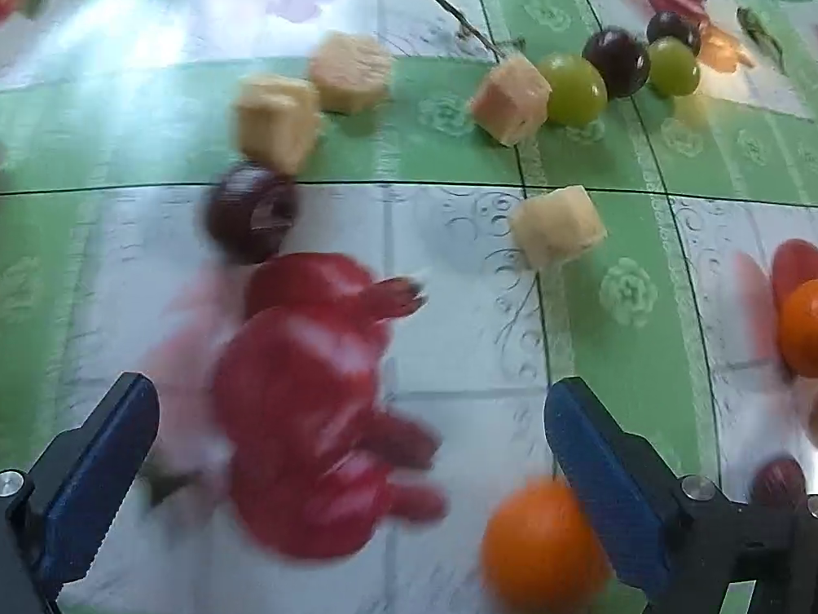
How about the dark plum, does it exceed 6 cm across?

No

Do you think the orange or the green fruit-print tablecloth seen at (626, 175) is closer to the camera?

orange

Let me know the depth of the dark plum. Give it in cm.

13.4

